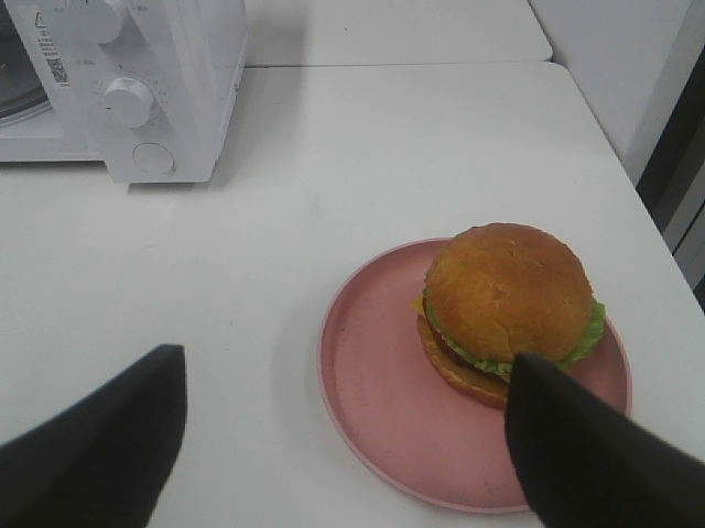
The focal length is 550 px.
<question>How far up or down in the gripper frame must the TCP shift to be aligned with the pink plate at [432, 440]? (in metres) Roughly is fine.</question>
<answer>0.17 m down</answer>
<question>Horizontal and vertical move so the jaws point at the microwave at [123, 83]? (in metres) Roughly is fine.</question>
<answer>0.17 m left, 0.03 m up</answer>
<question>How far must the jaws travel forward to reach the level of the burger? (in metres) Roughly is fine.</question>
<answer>approx. 0.19 m</answer>
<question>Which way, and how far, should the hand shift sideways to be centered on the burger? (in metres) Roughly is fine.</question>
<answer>0.09 m right</answer>
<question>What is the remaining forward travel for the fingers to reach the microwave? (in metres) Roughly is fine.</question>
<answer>approx. 0.36 m</answer>
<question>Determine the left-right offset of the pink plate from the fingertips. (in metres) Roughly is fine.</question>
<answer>0.05 m right</answer>
